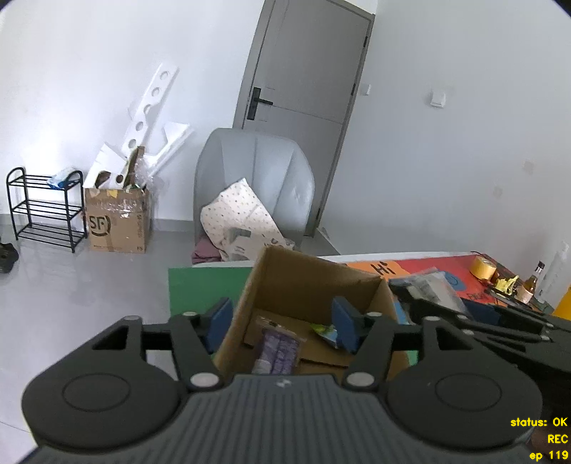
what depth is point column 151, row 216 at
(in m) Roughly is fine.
roughly 1.7 metres
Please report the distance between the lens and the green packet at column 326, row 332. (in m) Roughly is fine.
roughly 0.3 metres
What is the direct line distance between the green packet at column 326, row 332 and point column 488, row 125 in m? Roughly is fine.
roughly 1.2 metres
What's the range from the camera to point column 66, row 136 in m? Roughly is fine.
roughly 1.2 metres
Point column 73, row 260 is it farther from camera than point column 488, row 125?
yes
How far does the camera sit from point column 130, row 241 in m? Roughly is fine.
roughly 1.5 metres
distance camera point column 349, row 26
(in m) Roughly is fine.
roughly 1.5 metres
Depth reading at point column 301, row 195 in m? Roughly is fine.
roughly 1.0 metres
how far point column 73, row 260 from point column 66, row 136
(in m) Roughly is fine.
roughly 0.8 metres
